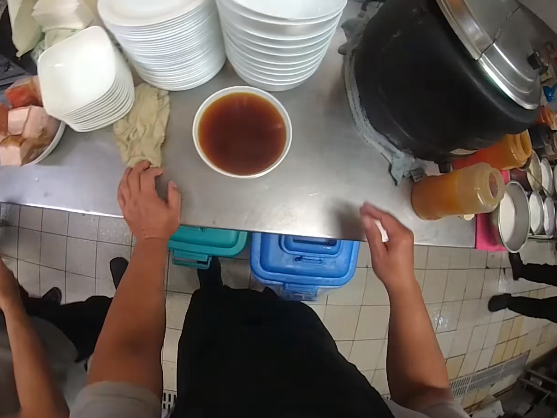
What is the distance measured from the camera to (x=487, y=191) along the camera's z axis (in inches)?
14.72

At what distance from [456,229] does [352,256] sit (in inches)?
12.52

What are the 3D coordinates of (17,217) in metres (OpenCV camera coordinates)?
(-1.512, 0.054, 1.146)

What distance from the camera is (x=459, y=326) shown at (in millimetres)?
1481

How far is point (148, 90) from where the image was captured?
48.4cm

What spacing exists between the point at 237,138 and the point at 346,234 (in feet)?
0.933

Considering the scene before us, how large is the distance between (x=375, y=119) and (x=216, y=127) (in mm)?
308

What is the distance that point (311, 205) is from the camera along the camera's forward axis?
54.7cm

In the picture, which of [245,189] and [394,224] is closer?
[394,224]

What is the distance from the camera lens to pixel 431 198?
51.7 cm

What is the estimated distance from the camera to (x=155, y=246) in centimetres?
45.2

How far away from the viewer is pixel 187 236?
0.770 m

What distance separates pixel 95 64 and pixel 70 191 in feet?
0.957

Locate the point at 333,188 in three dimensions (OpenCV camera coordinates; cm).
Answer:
(11.1, -3.9, 55.6)

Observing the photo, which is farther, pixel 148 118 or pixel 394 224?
pixel 148 118

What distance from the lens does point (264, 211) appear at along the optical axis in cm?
53.3

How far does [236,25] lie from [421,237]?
55.7 cm

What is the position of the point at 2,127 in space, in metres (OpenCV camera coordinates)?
(-0.563, -0.179, 0.361)

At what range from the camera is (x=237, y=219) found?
524mm

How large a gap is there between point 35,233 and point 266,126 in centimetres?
156.2
